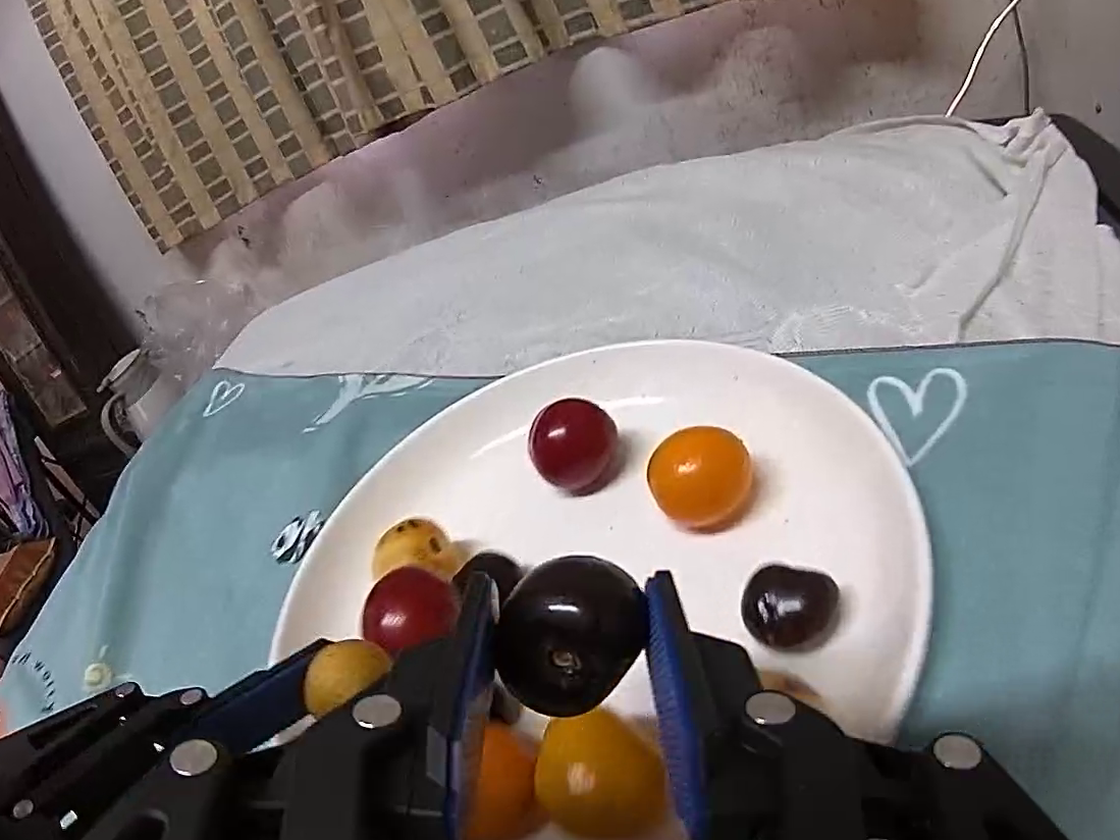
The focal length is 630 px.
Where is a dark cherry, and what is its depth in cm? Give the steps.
Location: (569, 635)
Opposite edges: (512, 591), (624, 675)
Span in the image = sqrt((624 - 512)^2 + (675 - 591)^2) = 140 px
Real span ≈ 2.6 cm
Depth = focal length * real span / span in the image = 630 * 2.6 / 140 = 11.7 cm
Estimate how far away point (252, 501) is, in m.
0.389
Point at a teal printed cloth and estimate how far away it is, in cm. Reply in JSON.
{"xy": [1092, 583], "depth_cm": 13.8}
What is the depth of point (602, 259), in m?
0.440
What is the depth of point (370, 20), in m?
0.703
